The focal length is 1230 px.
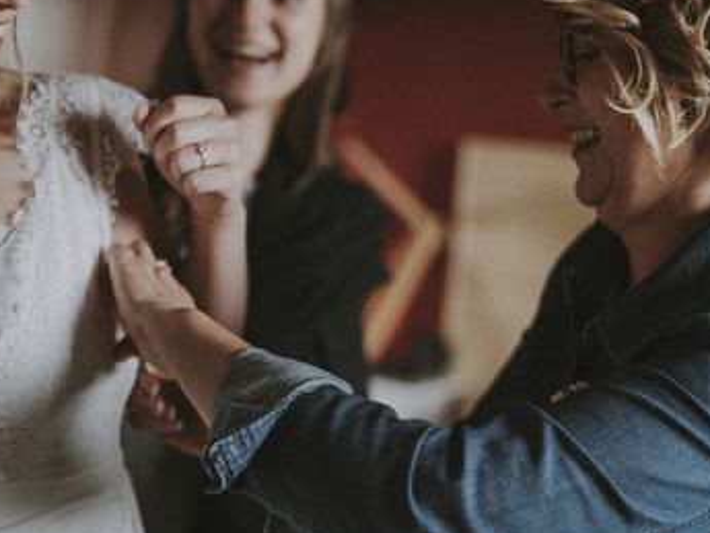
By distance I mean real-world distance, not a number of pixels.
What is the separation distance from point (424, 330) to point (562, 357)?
13.6ft

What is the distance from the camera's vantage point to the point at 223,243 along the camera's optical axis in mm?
1206

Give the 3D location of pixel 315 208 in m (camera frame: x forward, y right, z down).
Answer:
(1.72, -0.05, -0.08)

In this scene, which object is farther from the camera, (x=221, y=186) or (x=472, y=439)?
(x=221, y=186)

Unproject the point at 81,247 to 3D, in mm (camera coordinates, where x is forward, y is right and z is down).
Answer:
(1111, -249, -17)

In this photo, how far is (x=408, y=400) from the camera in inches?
164

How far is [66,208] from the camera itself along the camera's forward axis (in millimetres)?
1114

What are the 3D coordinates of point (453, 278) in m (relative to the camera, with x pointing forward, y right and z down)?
(5.36, 0.43, 0.05)

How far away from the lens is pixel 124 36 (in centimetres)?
443

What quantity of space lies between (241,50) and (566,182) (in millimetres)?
3563

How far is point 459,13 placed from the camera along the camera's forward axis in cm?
537

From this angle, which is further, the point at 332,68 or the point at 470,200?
the point at 470,200

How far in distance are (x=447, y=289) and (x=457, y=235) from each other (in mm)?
239

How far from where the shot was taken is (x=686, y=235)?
45.2 inches

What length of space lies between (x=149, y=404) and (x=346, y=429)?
0.38 meters

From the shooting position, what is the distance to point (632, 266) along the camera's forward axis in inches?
50.1

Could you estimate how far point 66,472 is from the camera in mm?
1129

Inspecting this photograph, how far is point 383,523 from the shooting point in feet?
2.91

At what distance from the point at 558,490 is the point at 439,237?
4.52 metres

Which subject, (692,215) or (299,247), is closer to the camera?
(692,215)

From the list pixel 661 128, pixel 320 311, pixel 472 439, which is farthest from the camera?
pixel 320 311

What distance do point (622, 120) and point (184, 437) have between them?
540 millimetres

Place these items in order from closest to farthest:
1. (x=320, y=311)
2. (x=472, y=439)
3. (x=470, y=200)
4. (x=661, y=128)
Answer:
(x=472, y=439) → (x=661, y=128) → (x=320, y=311) → (x=470, y=200)
